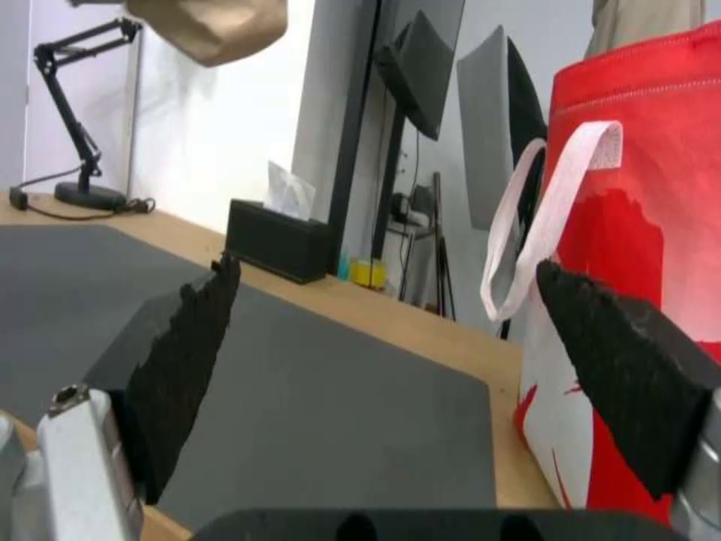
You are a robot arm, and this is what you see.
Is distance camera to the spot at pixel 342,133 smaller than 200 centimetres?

yes

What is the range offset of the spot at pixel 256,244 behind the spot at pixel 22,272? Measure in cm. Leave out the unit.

28

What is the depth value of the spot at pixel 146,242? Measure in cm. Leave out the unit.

75

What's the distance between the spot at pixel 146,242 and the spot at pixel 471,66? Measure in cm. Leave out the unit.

159

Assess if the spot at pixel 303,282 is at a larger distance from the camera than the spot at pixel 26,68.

no

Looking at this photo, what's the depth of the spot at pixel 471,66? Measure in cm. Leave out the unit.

178

